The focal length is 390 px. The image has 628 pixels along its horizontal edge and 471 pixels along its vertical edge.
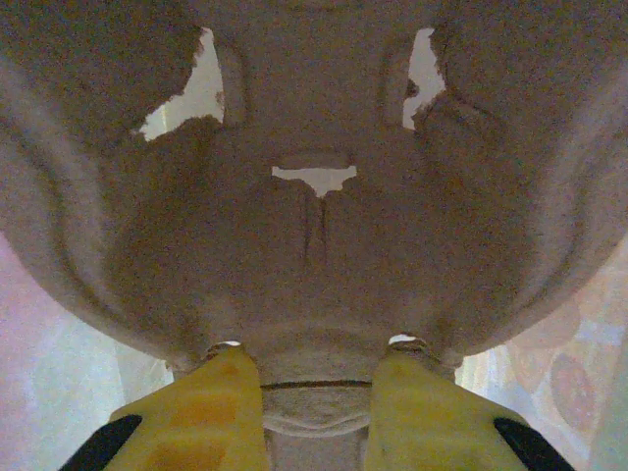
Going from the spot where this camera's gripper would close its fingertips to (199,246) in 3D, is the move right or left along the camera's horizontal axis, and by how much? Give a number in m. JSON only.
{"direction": "left", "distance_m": 0.028}

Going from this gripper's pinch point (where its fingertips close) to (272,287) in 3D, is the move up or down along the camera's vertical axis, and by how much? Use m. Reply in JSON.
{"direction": "up", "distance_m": 0.022}

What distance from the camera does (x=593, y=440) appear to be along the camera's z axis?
19.1 cm

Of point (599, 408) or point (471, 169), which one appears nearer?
point (471, 169)

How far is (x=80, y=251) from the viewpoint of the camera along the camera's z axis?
0.071 meters

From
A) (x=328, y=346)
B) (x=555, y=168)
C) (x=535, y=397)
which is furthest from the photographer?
(x=535, y=397)

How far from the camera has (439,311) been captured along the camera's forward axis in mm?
86

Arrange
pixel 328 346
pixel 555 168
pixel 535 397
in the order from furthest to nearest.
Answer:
pixel 535 397
pixel 328 346
pixel 555 168

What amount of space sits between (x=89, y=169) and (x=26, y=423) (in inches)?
7.97

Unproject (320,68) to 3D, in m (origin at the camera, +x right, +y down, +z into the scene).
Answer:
(0.002, -0.039, 0.090)

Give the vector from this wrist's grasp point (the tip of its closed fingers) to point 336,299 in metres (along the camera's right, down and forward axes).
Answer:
(0.004, -0.019, -0.008)

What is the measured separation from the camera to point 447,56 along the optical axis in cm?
7.7

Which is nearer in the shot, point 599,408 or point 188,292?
point 188,292

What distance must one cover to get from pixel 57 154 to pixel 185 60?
3.4 cm

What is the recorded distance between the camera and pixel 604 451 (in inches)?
7.64

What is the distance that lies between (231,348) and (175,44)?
0.066 m

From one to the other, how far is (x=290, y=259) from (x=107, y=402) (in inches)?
6.27

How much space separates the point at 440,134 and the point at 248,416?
0.068 m

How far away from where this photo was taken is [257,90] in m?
0.093

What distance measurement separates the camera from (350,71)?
0.294 feet

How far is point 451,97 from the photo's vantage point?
0.080m

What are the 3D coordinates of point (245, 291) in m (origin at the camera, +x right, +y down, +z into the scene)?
(-0.015, 0.013, 0.087)

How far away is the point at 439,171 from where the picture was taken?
8.8 centimetres

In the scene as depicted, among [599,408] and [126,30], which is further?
[599,408]

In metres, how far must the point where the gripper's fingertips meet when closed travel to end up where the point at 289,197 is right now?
0.043

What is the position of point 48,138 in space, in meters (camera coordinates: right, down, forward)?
(-0.042, -0.015, 0.060)
